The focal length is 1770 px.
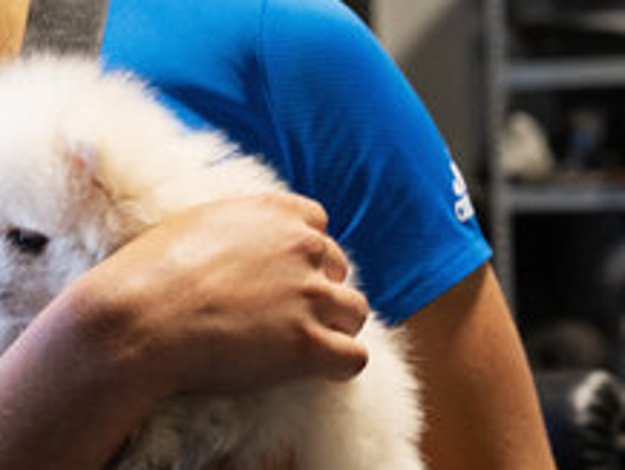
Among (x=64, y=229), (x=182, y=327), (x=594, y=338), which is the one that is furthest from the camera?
(x=594, y=338)

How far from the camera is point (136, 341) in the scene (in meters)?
0.89

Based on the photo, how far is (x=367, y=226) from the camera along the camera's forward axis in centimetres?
113

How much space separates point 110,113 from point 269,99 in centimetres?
14

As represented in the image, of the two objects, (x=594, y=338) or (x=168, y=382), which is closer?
(x=168, y=382)

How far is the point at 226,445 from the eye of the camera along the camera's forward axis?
3.26ft

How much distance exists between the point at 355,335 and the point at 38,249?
0.66 ft

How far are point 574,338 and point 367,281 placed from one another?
4.10 metres

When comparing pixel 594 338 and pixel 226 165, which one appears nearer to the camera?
pixel 226 165

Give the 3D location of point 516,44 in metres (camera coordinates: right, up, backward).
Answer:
(0.67, 0.62, -5.79)

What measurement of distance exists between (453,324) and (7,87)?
32 centimetres

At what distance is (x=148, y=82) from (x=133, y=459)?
29 centimetres

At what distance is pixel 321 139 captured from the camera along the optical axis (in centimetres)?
114

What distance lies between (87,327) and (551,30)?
15.9 ft

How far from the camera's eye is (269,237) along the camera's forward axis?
3.05 ft

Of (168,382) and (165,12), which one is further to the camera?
(165,12)

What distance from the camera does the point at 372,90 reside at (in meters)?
1.14

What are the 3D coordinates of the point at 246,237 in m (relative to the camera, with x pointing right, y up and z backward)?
(-0.03, 0.00, -0.93)

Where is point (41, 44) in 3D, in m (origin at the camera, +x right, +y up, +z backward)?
(-0.18, 0.13, -1.17)

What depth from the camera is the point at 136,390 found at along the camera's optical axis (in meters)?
0.89

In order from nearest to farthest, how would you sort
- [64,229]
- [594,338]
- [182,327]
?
1. [182,327]
2. [64,229]
3. [594,338]

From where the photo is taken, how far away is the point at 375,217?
1.13 meters

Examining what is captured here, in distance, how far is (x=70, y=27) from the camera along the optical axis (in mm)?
1176
